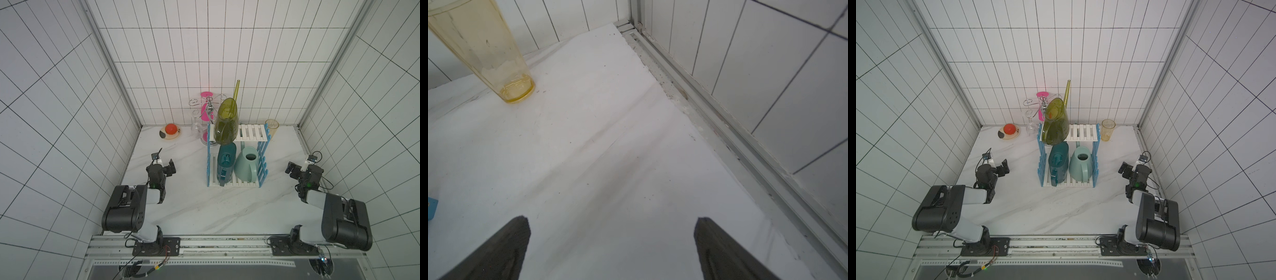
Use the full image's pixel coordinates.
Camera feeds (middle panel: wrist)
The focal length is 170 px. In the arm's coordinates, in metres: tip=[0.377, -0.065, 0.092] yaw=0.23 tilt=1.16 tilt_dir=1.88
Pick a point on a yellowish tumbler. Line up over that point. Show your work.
Yellowish tumbler: at (477, 40)
Going straight down, the gripper lands at: (629, 247)
Gap right in the image ≈ -0.164 m
Gap up in the image ≈ 0.186 m
Image right, in the arm's axes = (cos(yaw), sin(yaw)) = (cos(0.23), sin(0.23)) = (0.974, 0.228)
Image up, in the arm's axes = (-sin(yaw), cos(yaw)) = (-0.228, 0.974)
Move = gap right · image right + gap up · image up = -0.164 · (0.974, 0.228) + 0.186 · (-0.228, 0.974) = (-0.202, 0.144) m
Goal = tip + move = (0.377, -0.065) + (-0.202, 0.144) = (0.175, 0.079) m
Length of the move = √((-0.202)² + 0.144²) = 0.248 m
Lined up already (within 0.02 m)? 0.248 ≥ 0.02, so no
